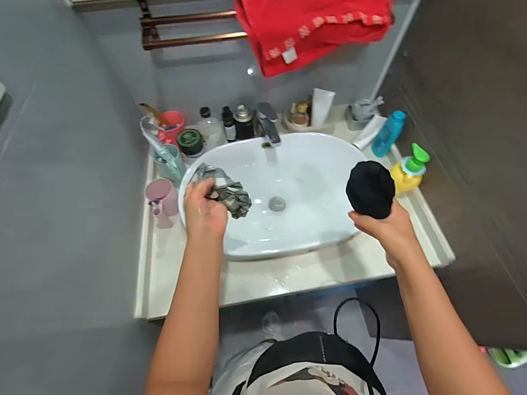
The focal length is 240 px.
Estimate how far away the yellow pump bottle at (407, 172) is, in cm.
68.6
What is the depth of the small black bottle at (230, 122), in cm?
80.6
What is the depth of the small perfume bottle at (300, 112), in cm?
79.6
